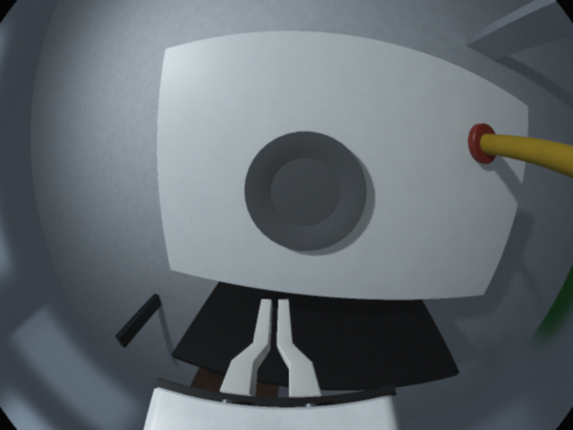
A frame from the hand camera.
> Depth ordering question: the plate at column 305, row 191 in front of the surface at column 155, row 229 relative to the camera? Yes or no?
Yes
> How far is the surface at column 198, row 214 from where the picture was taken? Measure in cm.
I'd say 45.2 cm.
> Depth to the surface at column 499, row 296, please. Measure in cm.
Depth: 135.0 cm.
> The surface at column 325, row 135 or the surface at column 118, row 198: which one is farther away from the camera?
The surface at column 118, row 198 is the more distant one.
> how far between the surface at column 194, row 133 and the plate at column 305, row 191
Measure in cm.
About 25.8 cm, straight-line.
